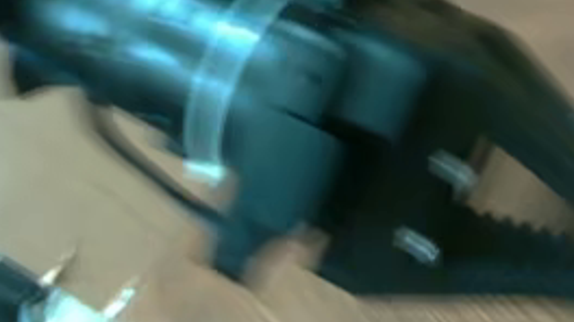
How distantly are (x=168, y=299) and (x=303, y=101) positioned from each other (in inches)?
30.70

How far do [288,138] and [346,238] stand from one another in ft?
0.11

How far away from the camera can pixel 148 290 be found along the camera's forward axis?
37.25 inches

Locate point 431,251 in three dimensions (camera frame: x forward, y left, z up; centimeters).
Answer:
(17.1, -3.5, -2.2)

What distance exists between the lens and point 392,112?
147 millimetres

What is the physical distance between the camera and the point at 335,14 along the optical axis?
16.1cm

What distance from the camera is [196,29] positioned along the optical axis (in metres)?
0.17

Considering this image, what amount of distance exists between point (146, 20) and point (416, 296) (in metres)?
0.10

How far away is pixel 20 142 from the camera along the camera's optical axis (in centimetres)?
86.1

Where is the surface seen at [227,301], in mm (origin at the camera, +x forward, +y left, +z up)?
(783, 66, -156)

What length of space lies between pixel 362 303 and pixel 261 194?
47.8 centimetres

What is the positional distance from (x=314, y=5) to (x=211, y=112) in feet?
0.12

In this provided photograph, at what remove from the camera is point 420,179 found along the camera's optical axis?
163mm

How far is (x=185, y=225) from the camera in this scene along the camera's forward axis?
0.99m

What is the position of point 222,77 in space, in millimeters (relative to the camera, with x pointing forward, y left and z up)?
(169, 15, 20)

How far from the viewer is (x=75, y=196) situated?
91.3 cm

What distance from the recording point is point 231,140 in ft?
0.56

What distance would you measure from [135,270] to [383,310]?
49.0 cm
